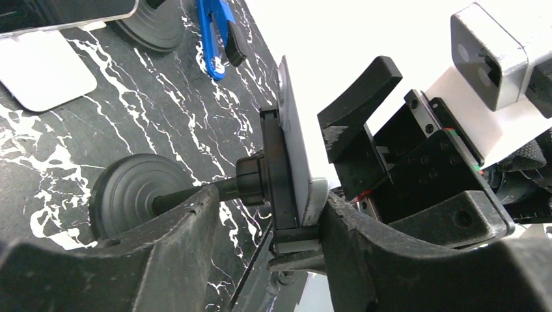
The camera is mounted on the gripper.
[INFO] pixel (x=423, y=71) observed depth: 56.8 centimetres
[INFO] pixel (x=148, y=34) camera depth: 32.4 centimetres
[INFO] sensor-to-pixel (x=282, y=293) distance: 43.4 centimetres
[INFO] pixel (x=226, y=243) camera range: 36.4 centimetres
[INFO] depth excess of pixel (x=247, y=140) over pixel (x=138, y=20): 14.6 centimetres
